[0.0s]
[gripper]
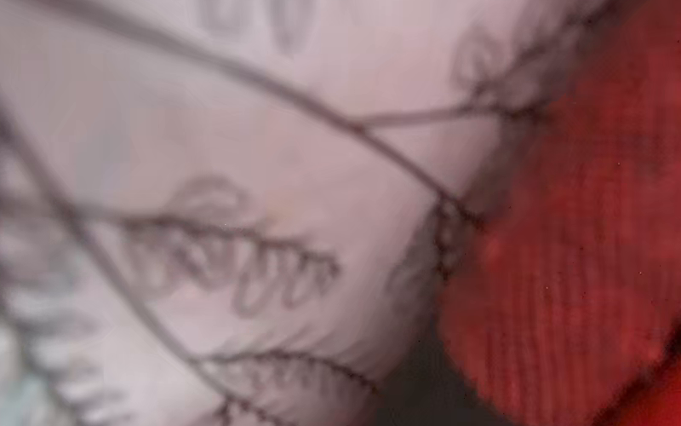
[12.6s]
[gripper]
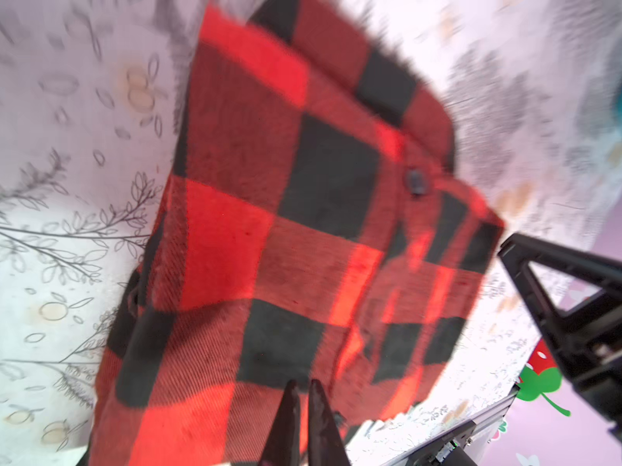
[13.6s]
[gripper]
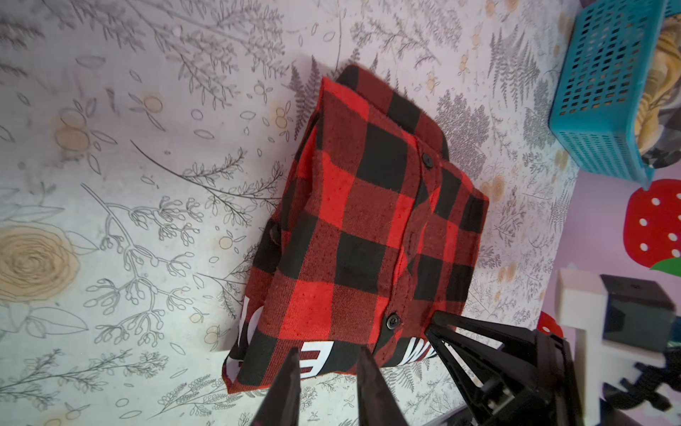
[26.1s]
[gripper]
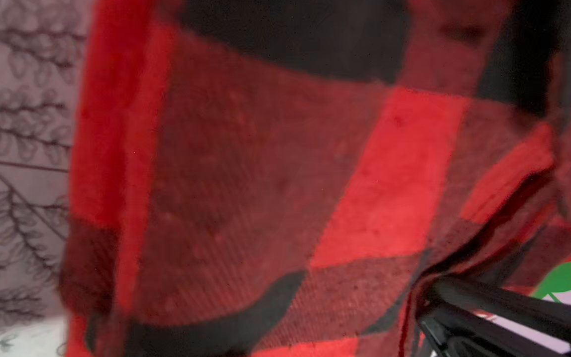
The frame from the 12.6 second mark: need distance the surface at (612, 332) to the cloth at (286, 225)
It's about 17.5 centimetres.
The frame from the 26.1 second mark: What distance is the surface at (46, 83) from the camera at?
Somewhere near 5.3 centimetres.
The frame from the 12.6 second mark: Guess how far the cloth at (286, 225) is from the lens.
10.7 centimetres.
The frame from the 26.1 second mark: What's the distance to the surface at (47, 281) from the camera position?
Somewhere near 7.1 centimetres.
